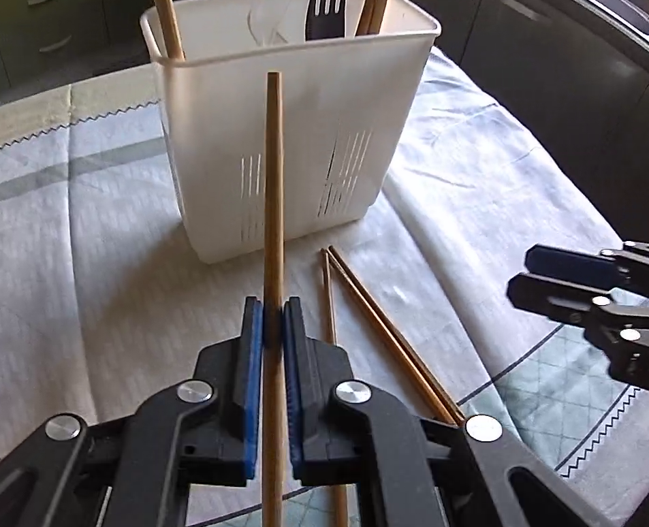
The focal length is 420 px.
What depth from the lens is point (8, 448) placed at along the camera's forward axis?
0.18m

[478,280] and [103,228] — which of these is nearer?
[103,228]

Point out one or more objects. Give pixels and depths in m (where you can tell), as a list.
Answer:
- white utensil caddy (295, 144): 0.209 m
- wooden chopstick (272, 185)
- black fork (327, 9): 0.209 m

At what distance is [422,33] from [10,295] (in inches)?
12.11

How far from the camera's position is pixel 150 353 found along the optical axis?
0.776 feet

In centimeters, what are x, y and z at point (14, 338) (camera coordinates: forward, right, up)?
(21.9, -20.1, -5.8)

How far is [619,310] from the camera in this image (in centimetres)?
14.8

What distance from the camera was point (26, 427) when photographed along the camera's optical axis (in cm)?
19.3

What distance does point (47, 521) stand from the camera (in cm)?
4.4

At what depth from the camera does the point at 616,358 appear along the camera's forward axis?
143mm

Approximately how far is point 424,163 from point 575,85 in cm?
62.3

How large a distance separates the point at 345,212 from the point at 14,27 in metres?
1.61

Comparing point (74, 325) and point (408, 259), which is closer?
point (74, 325)

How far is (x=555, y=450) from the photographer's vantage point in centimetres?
23.9

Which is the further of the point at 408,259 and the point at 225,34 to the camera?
the point at 408,259

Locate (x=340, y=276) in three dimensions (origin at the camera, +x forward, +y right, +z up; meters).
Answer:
(0.287, 0.011, -0.009)

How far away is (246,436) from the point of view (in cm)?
7.6

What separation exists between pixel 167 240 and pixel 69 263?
0.245 ft
